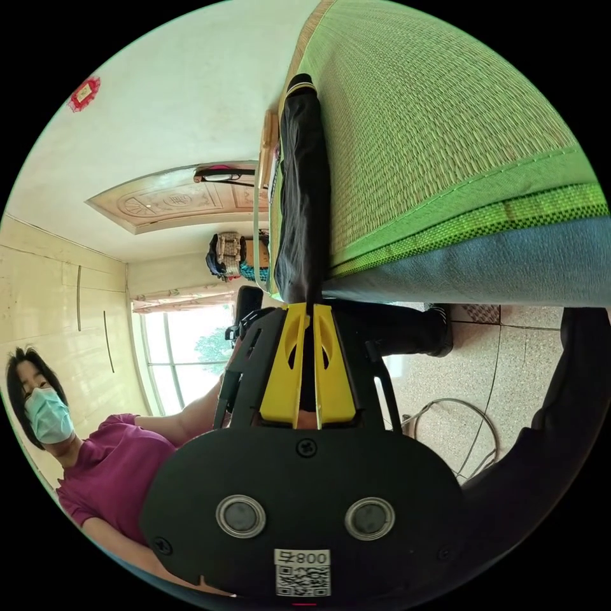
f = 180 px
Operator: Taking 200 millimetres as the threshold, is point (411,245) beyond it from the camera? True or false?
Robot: false
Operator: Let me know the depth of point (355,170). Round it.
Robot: Close to 13 centimetres.
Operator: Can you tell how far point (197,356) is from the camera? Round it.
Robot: Its depth is about 279 centimetres.
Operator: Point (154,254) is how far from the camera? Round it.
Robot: That's 214 centimetres.
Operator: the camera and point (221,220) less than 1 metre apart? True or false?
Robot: false
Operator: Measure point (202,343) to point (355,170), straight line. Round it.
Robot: ~331 centimetres
